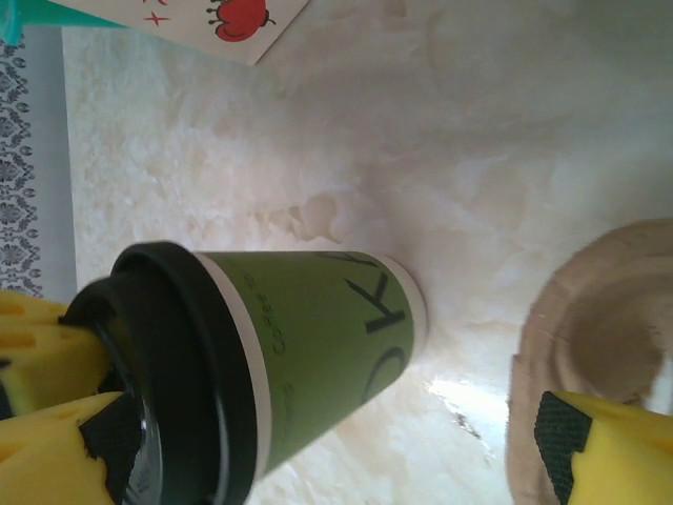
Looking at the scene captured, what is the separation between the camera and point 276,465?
11.8cm

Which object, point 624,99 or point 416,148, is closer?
point 624,99

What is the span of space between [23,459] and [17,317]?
0.263 feet

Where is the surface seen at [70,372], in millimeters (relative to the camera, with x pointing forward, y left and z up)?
(121, 78, -34)

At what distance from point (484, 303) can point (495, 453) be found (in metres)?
0.06

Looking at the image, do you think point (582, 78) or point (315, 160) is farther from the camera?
point (315, 160)

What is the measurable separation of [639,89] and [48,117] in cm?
71.9

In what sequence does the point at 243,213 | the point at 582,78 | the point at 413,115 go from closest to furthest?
1. the point at 582,78
2. the point at 413,115
3. the point at 243,213

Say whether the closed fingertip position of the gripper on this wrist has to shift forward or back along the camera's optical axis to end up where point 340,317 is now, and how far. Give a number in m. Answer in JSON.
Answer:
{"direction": "forward", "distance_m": 0.045}

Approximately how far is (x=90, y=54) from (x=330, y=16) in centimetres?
40.6

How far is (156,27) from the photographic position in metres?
0.21

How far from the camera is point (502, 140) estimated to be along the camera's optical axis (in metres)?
0.16

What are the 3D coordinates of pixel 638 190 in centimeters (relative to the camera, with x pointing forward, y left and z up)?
(12.8, -9.4, 2.1)

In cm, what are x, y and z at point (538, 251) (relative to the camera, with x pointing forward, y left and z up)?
(15.0, -7.4, 0.2)

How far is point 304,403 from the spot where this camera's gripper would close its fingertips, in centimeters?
3.0

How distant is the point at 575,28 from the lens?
0.446ft

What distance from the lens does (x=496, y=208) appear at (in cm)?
16.0

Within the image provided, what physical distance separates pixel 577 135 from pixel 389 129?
0.08m

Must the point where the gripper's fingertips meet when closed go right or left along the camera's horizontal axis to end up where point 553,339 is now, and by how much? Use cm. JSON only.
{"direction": "right", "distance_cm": 5.6}

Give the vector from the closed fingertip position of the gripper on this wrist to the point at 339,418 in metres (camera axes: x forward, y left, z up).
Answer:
(0.048, 0.000, -0.020)

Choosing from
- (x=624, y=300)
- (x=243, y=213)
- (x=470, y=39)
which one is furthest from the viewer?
(x=243, y=213)

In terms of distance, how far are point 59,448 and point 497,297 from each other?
0.15 meters

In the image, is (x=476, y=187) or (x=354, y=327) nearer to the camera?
(x=354, y=327)

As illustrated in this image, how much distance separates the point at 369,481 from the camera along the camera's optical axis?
0.22m

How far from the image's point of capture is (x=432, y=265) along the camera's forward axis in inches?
7.19

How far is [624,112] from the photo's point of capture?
0.13 metres

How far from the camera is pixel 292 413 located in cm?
11.6
